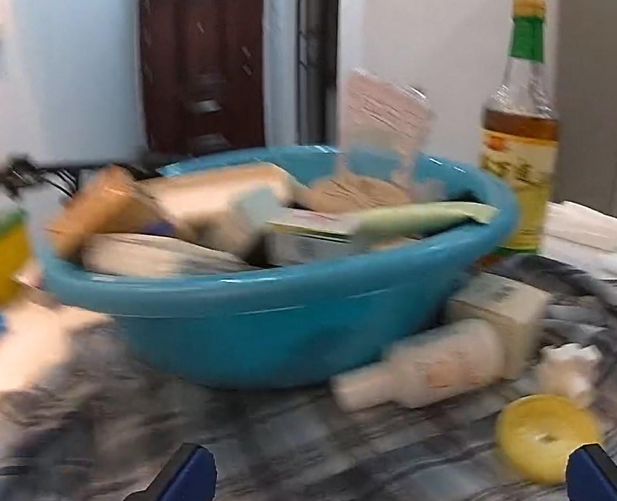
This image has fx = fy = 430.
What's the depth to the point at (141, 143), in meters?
About 3.72 m.
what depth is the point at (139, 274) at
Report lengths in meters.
The depth is 0.19 m.
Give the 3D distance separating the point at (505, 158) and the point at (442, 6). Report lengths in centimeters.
Somewhere around 146 cm.
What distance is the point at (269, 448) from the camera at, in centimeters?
Its depth is about 21 cm.
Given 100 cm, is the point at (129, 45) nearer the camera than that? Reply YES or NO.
NO
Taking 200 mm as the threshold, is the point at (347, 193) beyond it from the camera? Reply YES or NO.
YES
